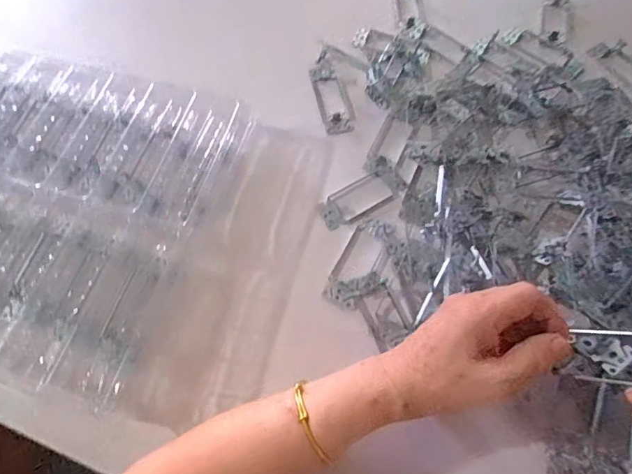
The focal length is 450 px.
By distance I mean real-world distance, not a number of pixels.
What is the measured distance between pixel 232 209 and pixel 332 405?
0.24m

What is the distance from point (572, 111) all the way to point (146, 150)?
0.52 m

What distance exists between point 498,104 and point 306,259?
0.31 metres

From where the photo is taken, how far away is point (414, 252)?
1.567 ft

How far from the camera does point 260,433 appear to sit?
0.34 m

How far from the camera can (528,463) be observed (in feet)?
1.36

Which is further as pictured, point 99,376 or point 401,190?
point 401,190

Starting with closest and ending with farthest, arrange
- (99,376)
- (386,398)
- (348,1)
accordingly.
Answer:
(386,398)
(99,376)
(348,1)

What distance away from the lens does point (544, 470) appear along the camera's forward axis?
16.23 inches

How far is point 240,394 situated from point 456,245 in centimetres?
25.2

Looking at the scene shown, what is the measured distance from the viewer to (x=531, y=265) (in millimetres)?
481

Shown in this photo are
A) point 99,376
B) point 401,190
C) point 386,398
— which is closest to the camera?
point 386,398

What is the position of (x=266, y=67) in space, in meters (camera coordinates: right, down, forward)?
(-0.091, -0.304, 0.767)

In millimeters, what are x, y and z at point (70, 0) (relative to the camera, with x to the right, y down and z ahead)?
(-425, -410, 706)

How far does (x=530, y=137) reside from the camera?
56.1 cm

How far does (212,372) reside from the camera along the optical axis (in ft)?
1.40

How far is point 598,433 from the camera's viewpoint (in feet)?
1.37

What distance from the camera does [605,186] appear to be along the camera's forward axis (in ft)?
1.68

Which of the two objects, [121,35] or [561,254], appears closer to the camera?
[561,254]

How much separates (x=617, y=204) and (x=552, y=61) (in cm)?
22.0

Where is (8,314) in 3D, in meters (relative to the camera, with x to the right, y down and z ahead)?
(-0.287, 0.072, 0.397)

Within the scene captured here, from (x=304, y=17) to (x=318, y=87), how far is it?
0.783 feet

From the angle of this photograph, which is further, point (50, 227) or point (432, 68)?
point (432, 68)
